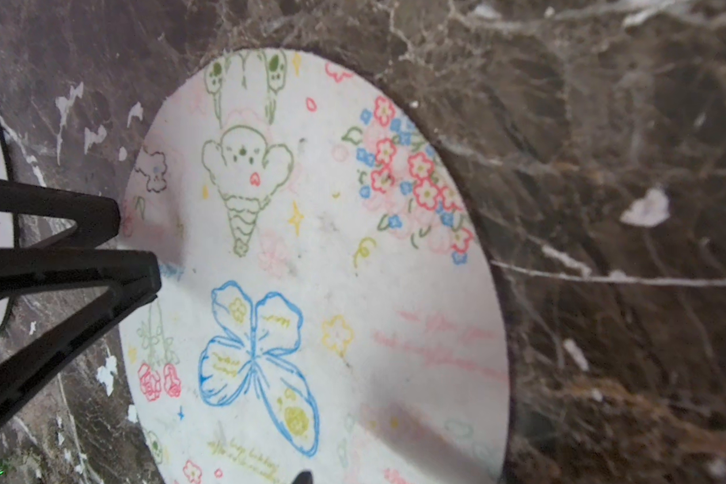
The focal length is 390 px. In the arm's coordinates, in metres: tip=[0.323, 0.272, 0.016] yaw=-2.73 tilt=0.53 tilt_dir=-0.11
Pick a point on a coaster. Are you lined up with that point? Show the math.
Coaster: at (316, 345)
Going straight down, the gripper lands at: (438, 429)
Error right in the picture ≈ -0.042 m
Error up in the picture ≈ 0.012 m
Picture right, in the arm's axes = (cos(yaw), sin(yaw)) = (cos(-2.73), sin(-2.73)) = (-0.916, -0.400)
Picture up, in the arm's axes = (-sin(yaw), cos(yaw)) = (0.400, -0.916)
Move = error right · picture right + error up · picture up = -0.042 · (-0.916, -0.400) + 0.012 · (0.400, -0.916) = (0.043, 0.006) m
Goal = tip + move = (0.323, 0.272) + (0.043, 0.006) = (0.366, 0.278) m
Length of the move = √(0.043² + 0.006²) = 0.043 m
Lined up (within 0.02 m)? 0.043 ≥ 0.02, so no
